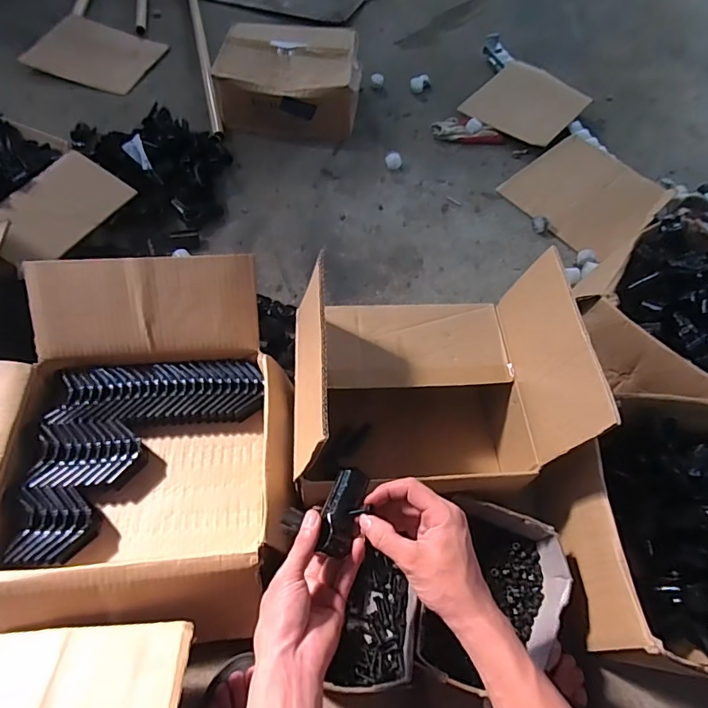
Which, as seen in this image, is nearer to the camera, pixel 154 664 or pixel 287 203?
pixel 154 664

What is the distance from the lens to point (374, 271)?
958 millimetres

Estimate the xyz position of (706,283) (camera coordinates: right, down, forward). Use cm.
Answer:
(58.4, -11.7, 79.6)

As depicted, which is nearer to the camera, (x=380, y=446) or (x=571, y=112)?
(x=380, y=446)

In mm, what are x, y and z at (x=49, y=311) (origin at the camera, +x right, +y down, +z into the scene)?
(-420, -59, 661)

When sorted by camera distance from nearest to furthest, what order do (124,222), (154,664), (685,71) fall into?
(154,664) < (124,222) < (685,71)

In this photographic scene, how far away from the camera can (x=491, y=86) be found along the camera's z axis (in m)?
1.227

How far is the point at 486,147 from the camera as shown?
47.06 inches

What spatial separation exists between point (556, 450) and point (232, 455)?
16.78 inches

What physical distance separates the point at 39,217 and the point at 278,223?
0.432m

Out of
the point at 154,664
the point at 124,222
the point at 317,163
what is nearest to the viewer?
the point at 154,664

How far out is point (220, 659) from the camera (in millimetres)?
621

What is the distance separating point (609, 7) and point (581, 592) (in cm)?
187.0

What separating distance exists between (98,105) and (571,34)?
1416mm

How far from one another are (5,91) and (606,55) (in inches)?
65.27

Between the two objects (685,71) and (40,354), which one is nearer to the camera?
(40,354)

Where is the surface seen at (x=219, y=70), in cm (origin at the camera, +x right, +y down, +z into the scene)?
(-30.9, -65.2, 110.2)

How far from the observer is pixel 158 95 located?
121.3cm

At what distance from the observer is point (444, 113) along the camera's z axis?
4.126 ft

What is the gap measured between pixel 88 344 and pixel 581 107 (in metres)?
1.229

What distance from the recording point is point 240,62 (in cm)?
112.0

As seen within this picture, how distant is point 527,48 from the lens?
1483 millimetres

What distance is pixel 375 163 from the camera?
3.750 feet
